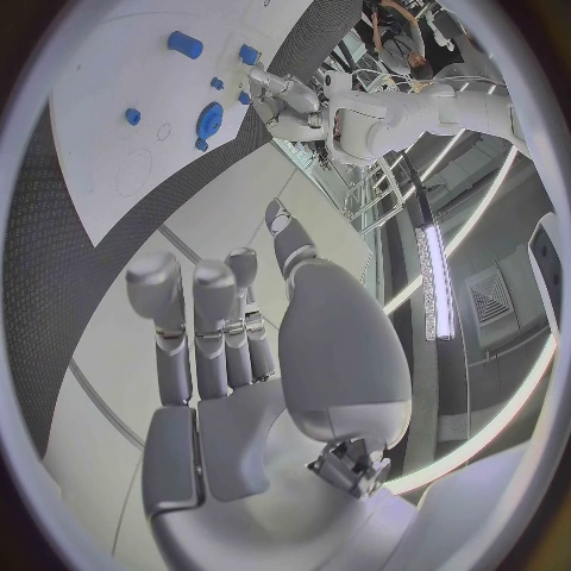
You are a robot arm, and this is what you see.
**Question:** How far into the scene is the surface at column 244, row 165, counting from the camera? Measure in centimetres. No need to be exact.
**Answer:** The camera is 103 cm from the surface at column 244, row 165.

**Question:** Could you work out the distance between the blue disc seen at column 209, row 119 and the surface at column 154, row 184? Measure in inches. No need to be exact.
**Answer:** I get 5 in.

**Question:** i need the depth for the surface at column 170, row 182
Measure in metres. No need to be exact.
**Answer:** It's 0.23 m away.

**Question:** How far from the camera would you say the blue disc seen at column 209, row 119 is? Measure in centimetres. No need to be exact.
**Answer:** 18 cm.

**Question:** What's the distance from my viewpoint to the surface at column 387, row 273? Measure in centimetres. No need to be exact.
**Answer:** The depth is 229 cm.

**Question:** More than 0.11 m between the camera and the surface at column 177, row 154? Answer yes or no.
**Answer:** yes

